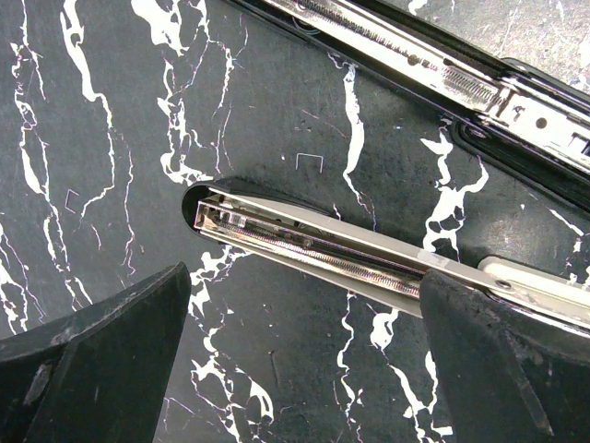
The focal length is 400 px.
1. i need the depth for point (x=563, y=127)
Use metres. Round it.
0.13
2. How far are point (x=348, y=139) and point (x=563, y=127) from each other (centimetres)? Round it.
8
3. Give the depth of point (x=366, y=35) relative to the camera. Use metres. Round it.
0.15
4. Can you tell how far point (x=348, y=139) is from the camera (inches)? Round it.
7
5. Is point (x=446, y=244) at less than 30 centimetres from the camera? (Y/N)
Y.
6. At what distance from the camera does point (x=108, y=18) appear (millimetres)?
203
